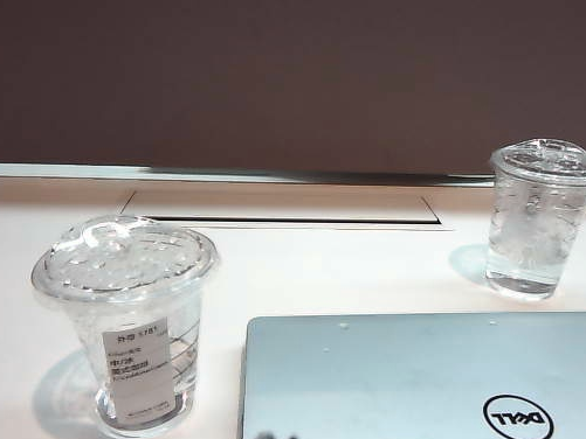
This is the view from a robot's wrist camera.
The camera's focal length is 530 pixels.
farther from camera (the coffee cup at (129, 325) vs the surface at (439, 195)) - The surface at (439, 195)
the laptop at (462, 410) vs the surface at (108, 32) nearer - The laptop at (462, 410)
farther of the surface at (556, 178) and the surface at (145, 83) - The surface at (145, 83)
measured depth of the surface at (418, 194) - 72.8 cm
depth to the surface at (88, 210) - 64.1 cm
